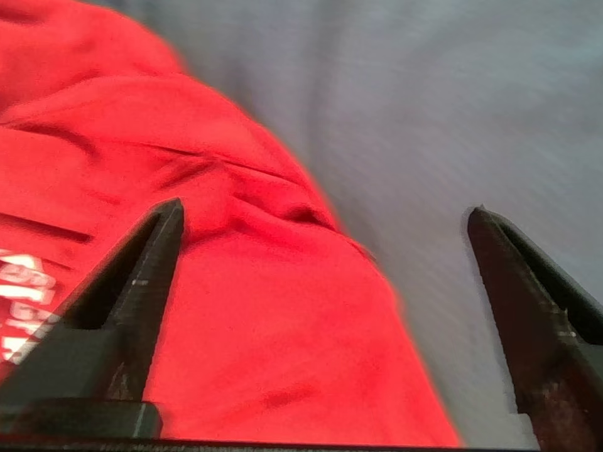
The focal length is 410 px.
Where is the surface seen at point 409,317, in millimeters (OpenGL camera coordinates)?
(64, -55, -245)

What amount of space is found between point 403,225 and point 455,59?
4.09 inches

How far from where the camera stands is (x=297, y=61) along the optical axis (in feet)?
0.78

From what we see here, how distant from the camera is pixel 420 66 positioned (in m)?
0.24

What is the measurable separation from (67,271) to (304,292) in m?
0.13

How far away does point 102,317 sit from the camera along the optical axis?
0.250 ft

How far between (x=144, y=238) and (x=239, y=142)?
0.414 ft

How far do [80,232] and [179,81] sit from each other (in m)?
0.10

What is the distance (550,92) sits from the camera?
9.62 inches

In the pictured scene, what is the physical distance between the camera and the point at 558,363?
2.94 inches

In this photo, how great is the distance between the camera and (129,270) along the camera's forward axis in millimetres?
86

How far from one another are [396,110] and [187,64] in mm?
123

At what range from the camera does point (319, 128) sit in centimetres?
23.8

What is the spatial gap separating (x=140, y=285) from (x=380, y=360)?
0.18 m

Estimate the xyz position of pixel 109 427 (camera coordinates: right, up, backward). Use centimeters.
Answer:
(-2.7, -2.8, -5.5)

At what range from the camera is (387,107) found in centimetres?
24.2

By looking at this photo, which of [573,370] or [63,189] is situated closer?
[573,370]

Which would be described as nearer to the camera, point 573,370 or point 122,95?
point 573,370

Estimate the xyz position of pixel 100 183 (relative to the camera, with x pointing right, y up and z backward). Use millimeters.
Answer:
(-105, 22, -206)

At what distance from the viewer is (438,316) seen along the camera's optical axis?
0.806 ft

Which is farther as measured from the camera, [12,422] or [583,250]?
[583,250]
